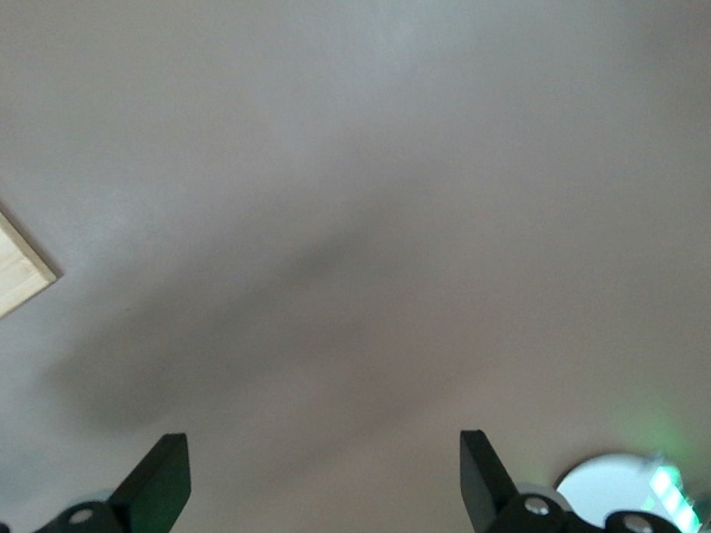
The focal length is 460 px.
What is the distance between the camera and the surface at (496, 91)?
[A] 0.273 metres
[B] 0.802 metres
[C] 0.468 metres
Answer: [C] 0.468 metres
Camera distance of the surface at (56, 137)?
[A] 0.983 metres
[B] 0.506 metres
Answer: [B] 0.506 metres
How far off is the surface at (316, 353) from whoever took this picture?
[A] 0.375 metres
[B] 0.580 metres
Answer: [B] 0.580 metres
What depth does the camera see the surface at (248, 32) at?
[A] 0.976 metres
[B] 0.217 metres
[C] 0.461 metres
Answer: [C] 0.461 metres
Camera distance of the surface at (681, 495)?
[A] 1.274 metres
[B] 0.623 metres
Answer: [B] 0.623 metres
The surface at (288, 432): less than 1 metre from camera?
[A] No
[B] Yes
Answer: [B] Yes
Checking: how far is the surface at (122, 286) from my camera right now?
[A] 0.079 metres
[B] 0.293 metres
[C] 0.563 metres
[D] 0.152 metres
Answer: [C] 0.563 metres
Length of the straight line joining the surface at (496, 91) and the surface at (316, 353)?
[A] 0.365 metres
[B] 0.176 metres
Answer: [A] 0.365 metres
